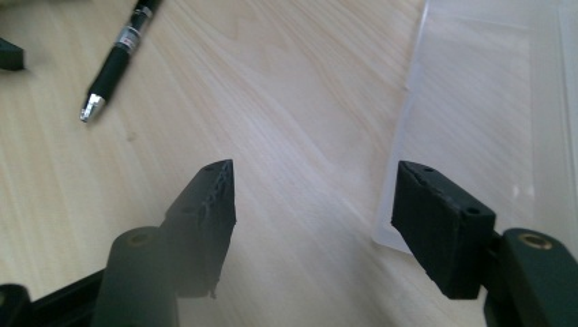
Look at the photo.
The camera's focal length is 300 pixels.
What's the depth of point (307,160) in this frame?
The distance from the camera to point (307,160) is 15.4 centimeters.
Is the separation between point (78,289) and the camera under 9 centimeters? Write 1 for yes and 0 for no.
1
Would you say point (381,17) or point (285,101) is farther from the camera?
When point (381,17) and point (285,101) are compared by camera distance, the farther is point (381,17).
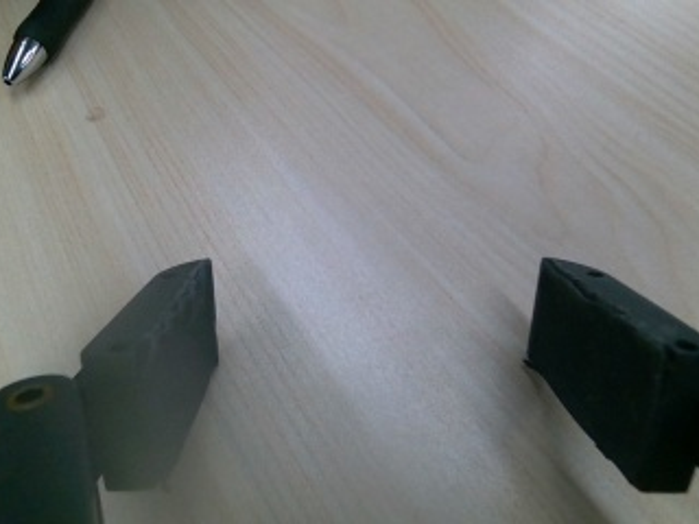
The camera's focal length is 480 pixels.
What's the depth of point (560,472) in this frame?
The distance from the camera to point (560,472) is 9.5 centimeters.
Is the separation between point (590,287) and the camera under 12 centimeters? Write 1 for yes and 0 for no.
1
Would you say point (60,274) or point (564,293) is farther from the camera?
When point (60,274) and point (564,293) are compared by camera distance, the farther is point (60,274).
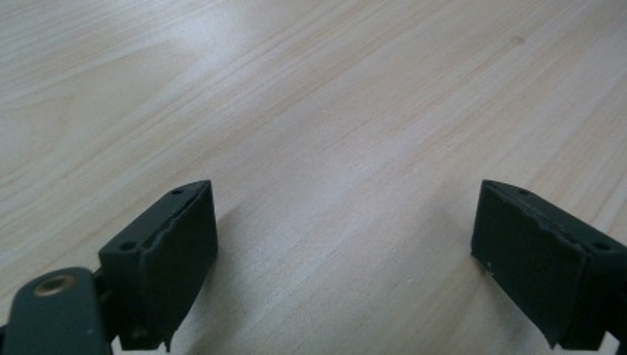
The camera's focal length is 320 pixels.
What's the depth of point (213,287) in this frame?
The distance from the camera to point (213,287) is 9.6 centimeters.
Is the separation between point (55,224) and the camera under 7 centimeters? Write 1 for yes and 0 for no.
0
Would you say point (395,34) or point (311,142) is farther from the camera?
When point (395,34) and point (311,142) are compared by camera distance, the farther is point (395,34).
